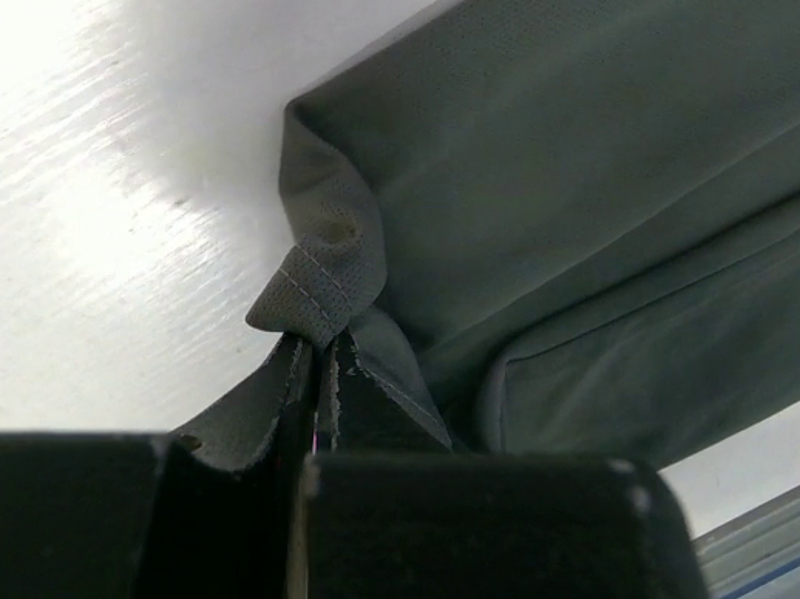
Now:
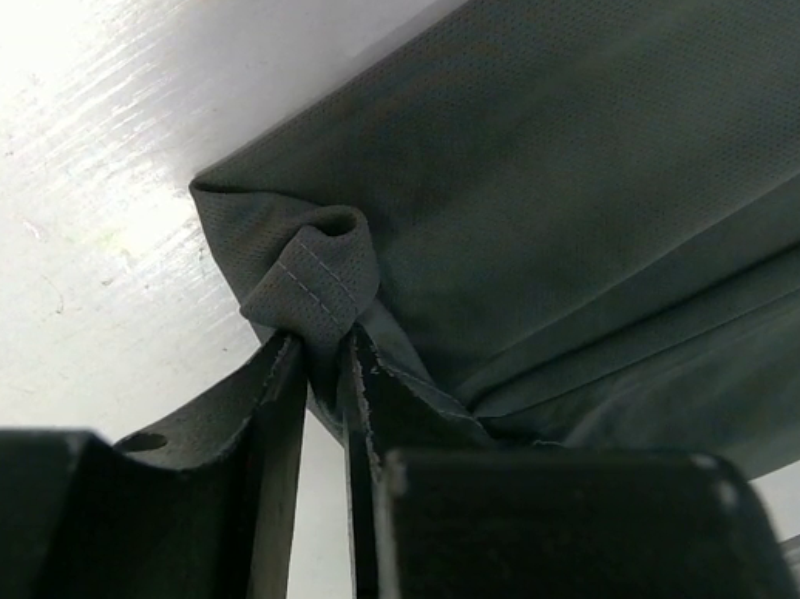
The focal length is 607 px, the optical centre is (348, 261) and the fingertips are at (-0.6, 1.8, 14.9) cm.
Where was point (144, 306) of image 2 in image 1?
[212, 228]
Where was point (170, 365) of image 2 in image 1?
[226, 292]
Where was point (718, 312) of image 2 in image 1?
[715, 261]
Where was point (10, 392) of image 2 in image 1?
[68, 316]
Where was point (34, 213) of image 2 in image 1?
[126, 126]
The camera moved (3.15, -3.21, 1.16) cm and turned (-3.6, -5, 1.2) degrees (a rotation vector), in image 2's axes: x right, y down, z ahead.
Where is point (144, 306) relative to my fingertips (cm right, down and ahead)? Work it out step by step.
Same point in image 1: (212, 228)
Lens distortion: small
Without the rotation = (212, 228) rotated by (3.6, 5, -1.2) degrees = (265, 193)
Parallax in x = 265 - 144 = 121 px
Pixels from centre = 265 - 348 = -83 px
Depth = (focal length * move right - pixels from centre * move ahead) / parallax = (607 * 3.15 - (-83) * 1.16) / 121 = (1912.05 - (-96.28)) / 121 = 2008.33 / 121 = 16.6 cm
Right of the camera = (x - centre x) * depth / focal length = (144 - 348) * 16.6 / 607 = -5.6 cm
Down from the camera = (y - centre y) * depth / focal length = (306 - 261) * 16.6 / 607 = 1.2 cm
Offset = (right, down, depth) - fingertips = (-5.6, 1.2, 16.6) - (-0.6, 1.8, 14.9) = (-5.0, -0.6, 1.7) cm
Between the fingers? no
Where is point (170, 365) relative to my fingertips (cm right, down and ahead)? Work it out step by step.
Same point in image 1: (226, 292)
Lens distortion: small
Without the rotation = (226, 292) rotated by (3.6, 5, -1.2) degrees = (281, 256)
Parallax in x = 281 - 170 = 111 px
Pixels from centre = 281 - 348 = -67 px
Depth = (focal length * move right - pixels from centre * move ahead) / parallax = (607 * 3.15 - (-67) * 1.16) / 111 = (1912.05 - (-77.72)) / 111 = 1989.77 / 111 = 17.9 cm
Right of the camera = (x - centre x) * depth / focal length = (170 - 348) * 17.9 / 607 = -5.2 cm
Down from the camera = (y - centre y) * depth / focal length = (365 - 261) * 17.9 / 607 = 3.1 cm
Offset = (right, down, depth) - fingertips = (-5.2, 3.1, 17.9) - (-0.6, 1.8, 14.9) = (-4.6, 1.3, 3.0) cm
Between the fingers? no
